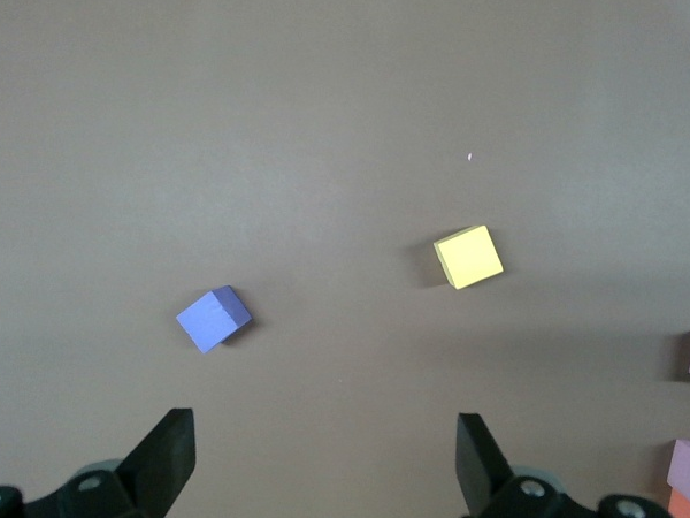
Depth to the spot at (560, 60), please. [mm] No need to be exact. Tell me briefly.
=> 567 millimeters, roughly.
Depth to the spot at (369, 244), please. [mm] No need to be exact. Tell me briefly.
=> 601 millimeters, roughly.
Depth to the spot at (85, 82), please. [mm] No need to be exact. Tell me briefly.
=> 626 millimeters, roughly.
